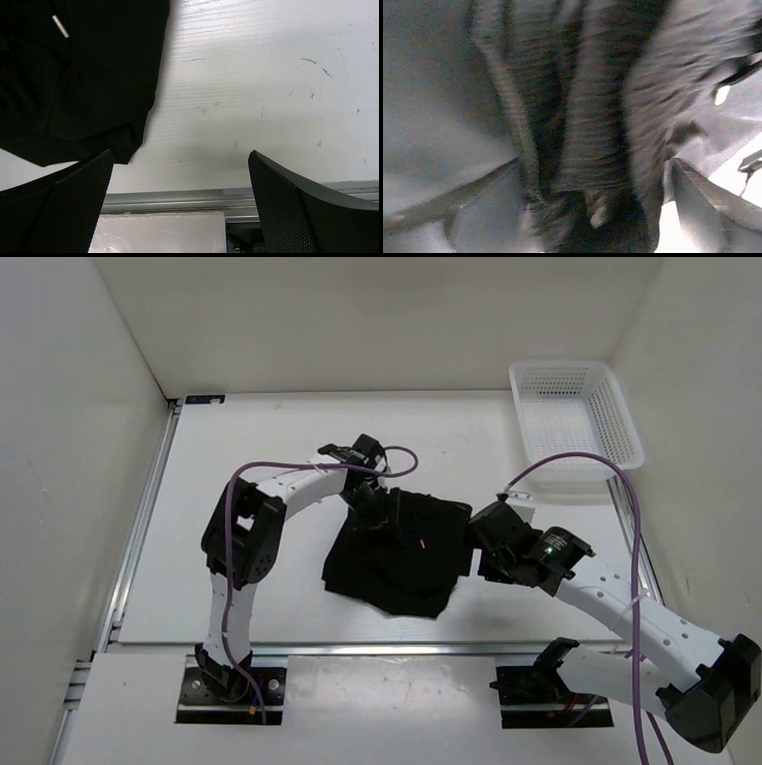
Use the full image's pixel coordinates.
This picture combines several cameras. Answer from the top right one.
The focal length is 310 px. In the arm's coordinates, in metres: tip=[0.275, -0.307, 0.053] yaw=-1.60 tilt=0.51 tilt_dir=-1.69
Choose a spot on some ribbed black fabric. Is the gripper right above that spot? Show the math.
Ribbed black fabric: pixel (599, 94)
Going straight down, the gripper lands at: (597, 164)
Gap right in the image ≈ 0.004 m
Gap up in the image ≈ 0.044 m
Image right, in the arm's axes = (cos(yaw), sin(yaw)) = (cos(-1.60), sin(-1.60)) = (-0.029, -1.000)
Image up, in the arm's axes = (-sin(yaw), cos(yaw)) = (1.000, -0.029)
Move = gap right × image right + gap up × image up = 0.004 × (-0.029, -1.000) + 0.044 × (1.000, -0.029) = (0.044, -0.005) m
New position = tip + move = (0.275, -0.307) + (0.044, -0.005) = (0.319, -0.312) m
Length of the move = √(0.044² + (-0.005)²) = 0.044 m
Lined up (within 0.02 m)? 0.044 ≥ 0.02, so no
